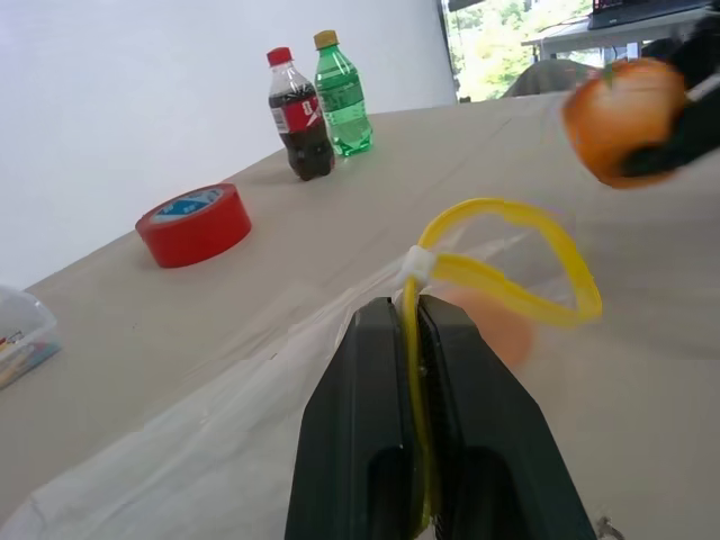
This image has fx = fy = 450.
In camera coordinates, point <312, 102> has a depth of 527 millimetres.
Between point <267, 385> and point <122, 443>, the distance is 84 millimetres.
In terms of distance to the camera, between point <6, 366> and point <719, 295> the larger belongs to point <6, 366>.
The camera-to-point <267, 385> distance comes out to 245 millimetres.
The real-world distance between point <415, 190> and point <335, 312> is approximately 197 millimetres.
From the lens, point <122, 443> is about 238 millimetres away.
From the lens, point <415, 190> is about 443 millimetres away.
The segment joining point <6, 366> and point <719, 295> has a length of 464 millimetres.
